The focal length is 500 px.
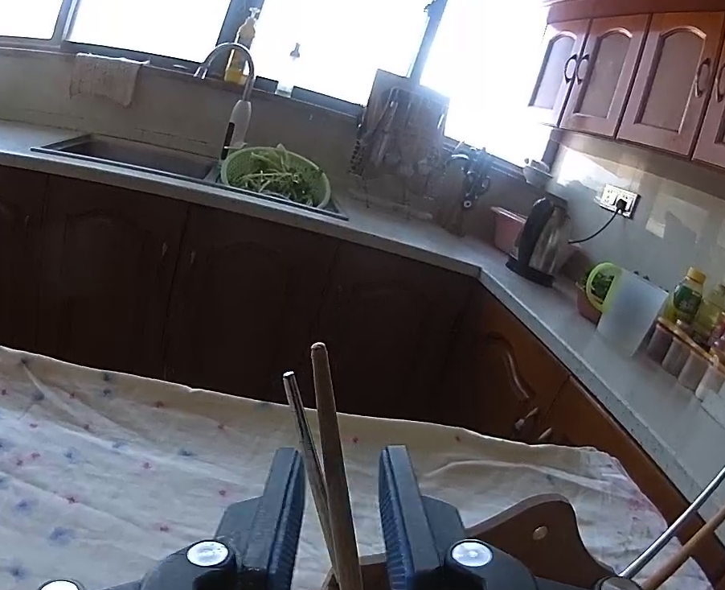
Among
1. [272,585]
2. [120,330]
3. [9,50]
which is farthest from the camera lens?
[9,50]

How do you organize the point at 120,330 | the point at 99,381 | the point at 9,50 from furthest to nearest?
the point at 9,50, the point at 120,330, the point at 99,381

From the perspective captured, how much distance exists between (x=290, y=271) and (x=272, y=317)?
0.406 feet

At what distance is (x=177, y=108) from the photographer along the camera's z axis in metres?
1.43

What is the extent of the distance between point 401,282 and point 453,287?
13.8 centimetres

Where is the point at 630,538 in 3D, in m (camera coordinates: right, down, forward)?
(0.300, 0.258, 0.440)

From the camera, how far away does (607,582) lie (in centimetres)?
6.5

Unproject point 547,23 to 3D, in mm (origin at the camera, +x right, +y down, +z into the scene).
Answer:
(708, -1035, 1590)

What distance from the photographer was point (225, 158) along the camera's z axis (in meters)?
1.36

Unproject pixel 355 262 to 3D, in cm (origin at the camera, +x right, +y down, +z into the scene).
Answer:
(-1.6, -7.6, 116.7)

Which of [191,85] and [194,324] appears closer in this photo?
[194,324]

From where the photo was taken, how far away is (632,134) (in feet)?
3.70

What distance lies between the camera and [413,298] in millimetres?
1226

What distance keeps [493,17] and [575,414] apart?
159.0cm

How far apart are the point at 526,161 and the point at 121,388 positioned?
5.791ft

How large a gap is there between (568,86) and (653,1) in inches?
18.14

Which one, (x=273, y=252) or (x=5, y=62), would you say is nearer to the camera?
(x=273, y=252)

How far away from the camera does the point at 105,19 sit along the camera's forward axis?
4.711ft

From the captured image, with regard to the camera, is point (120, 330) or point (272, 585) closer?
point (272, 585)

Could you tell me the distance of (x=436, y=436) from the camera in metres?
0.48

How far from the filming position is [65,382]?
37.0cm

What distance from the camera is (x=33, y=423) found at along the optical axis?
1.067ft

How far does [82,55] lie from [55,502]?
5.045 ft
